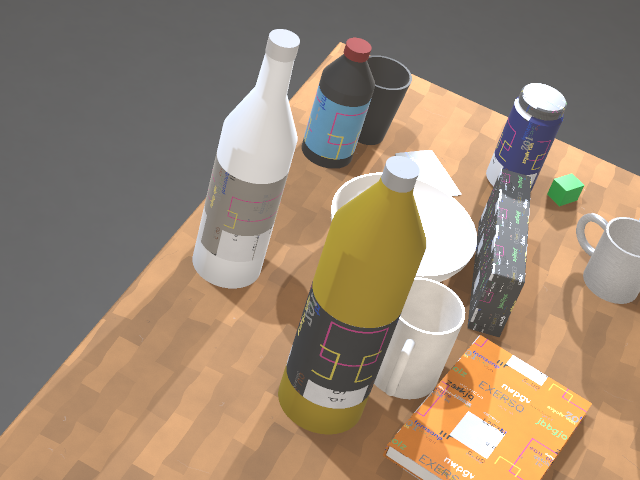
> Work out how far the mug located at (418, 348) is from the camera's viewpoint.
1.35 meters
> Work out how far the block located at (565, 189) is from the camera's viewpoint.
1.69 meters
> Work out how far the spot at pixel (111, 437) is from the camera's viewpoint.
1.28 meters
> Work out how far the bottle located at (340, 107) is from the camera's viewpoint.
1.59 meters
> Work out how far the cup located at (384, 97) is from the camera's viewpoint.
1.64 meters
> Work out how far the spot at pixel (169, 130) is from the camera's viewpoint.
3.14 meters
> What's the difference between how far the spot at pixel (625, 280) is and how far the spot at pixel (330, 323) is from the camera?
0.32 meters
